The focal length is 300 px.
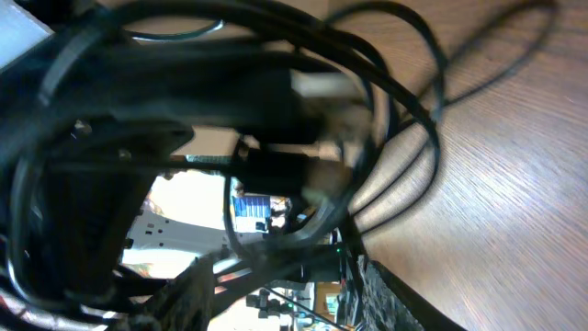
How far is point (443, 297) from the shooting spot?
252mm

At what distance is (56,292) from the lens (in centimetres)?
9.1

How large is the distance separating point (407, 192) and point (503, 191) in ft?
0.455

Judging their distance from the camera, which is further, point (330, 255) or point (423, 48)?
point (330, 255)

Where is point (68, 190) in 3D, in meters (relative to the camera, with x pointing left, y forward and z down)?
(0.075, 0.100, 0.009)

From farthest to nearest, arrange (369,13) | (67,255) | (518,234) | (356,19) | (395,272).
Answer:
(356,19)
(369,13)
(395,272)
(518,234)
(67,255)

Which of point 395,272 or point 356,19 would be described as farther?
point 356,19

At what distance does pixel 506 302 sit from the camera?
0.181 meters

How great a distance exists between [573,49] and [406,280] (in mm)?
258

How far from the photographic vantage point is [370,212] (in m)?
0.450

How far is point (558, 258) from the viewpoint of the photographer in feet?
0.488

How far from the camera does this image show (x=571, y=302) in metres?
0.143

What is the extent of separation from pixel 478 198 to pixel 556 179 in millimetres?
61

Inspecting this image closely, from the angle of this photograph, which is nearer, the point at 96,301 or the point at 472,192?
the point at 96,301

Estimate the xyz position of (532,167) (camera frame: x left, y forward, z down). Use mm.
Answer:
(-134, 164, 2)

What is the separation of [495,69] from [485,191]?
0.081m

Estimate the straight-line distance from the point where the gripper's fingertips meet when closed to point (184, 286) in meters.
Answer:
0.035

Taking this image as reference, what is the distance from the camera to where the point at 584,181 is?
5.36 inches

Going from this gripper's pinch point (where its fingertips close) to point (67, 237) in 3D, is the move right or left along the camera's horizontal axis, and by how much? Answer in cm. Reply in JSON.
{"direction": "left", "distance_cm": 7.2}

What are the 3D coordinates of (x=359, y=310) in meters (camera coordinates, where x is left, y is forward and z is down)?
(-0.097, 0.422, 0.207)

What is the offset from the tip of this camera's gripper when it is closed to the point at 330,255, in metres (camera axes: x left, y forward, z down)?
(-0.065, 0.399, 0.115)

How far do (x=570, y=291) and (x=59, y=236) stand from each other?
8.54 inches

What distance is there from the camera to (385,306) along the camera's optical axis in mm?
74

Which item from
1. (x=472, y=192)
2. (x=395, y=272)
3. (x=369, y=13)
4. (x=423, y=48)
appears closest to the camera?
(x=472, y=192)

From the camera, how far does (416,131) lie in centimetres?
30.3

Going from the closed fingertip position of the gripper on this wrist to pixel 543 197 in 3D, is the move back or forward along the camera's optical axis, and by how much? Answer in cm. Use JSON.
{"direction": "forward", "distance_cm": 6.2}
